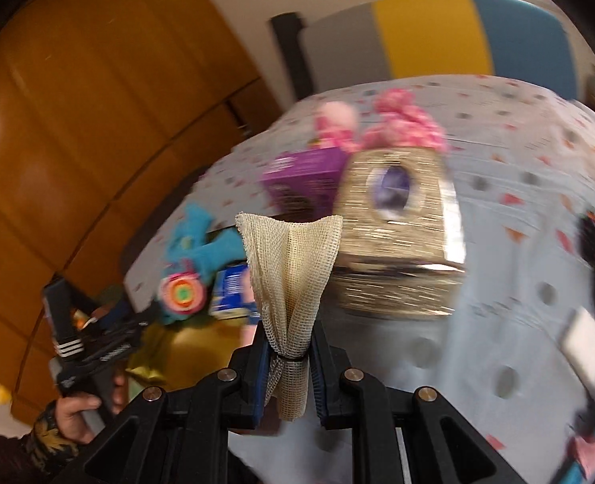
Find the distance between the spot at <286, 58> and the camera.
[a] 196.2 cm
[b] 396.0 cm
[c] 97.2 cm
c
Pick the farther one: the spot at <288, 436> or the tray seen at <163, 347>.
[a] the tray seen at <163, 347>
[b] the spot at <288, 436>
a
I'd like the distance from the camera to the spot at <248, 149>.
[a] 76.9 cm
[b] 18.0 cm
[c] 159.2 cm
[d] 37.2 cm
a
